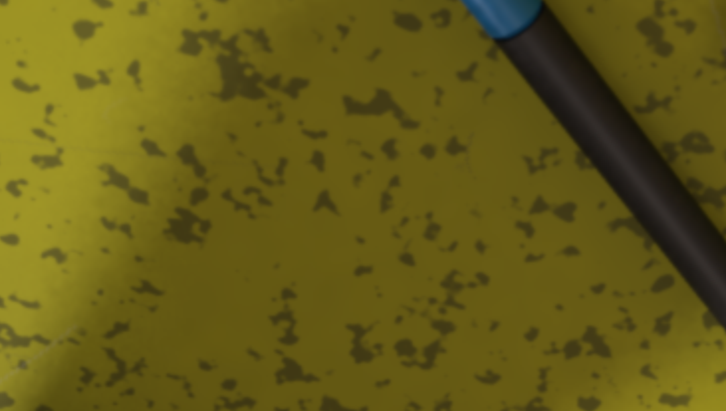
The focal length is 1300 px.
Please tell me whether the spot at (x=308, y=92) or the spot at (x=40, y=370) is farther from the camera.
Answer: The farther one is the spot at (x=40, y=370).
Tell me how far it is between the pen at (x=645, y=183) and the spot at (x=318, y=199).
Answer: Straight line: 5.0cm.
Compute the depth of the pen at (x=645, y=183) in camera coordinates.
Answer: Looks like 18.0cm.
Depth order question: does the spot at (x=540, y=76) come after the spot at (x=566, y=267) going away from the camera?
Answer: no
